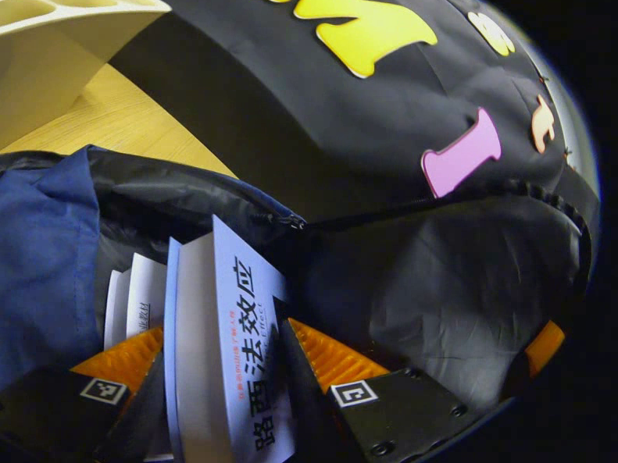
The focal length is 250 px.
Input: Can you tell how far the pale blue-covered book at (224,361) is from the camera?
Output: 3.1 inches
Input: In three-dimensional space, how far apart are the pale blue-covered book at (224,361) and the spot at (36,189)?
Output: 6.1 inches
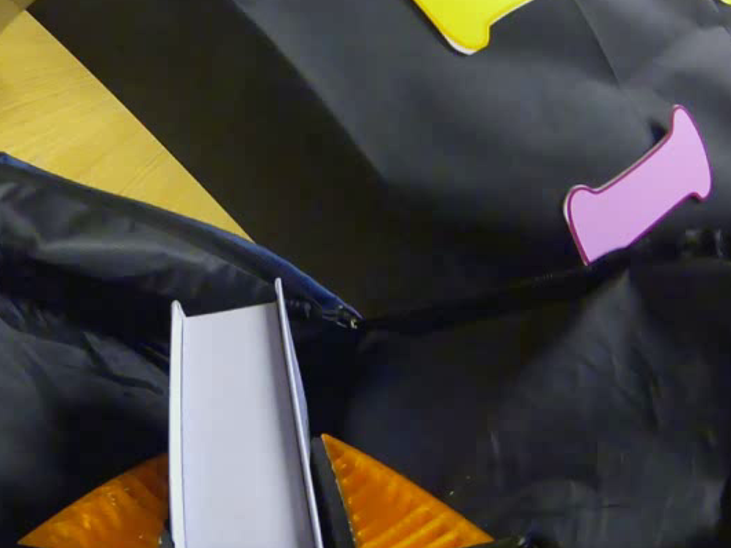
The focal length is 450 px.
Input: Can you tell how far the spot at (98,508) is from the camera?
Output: 3.2 inches
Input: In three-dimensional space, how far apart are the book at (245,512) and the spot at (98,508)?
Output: 1.5 inches
